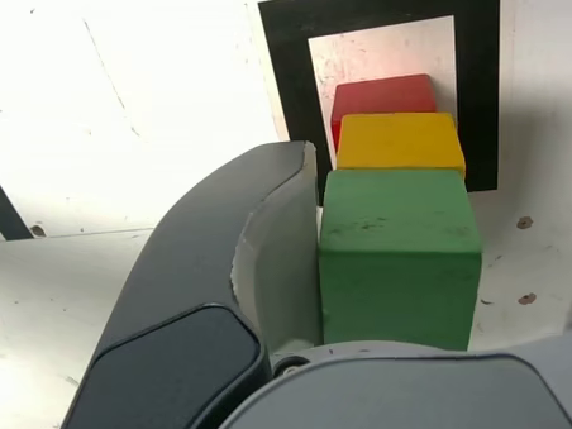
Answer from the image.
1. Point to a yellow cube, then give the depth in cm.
(400, 138), 16.1 centimetres
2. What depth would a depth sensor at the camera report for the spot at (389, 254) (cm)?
11.9 centimetres
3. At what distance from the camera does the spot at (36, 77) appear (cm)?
24.1 centimetres
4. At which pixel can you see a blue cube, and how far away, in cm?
can't see any blue cube
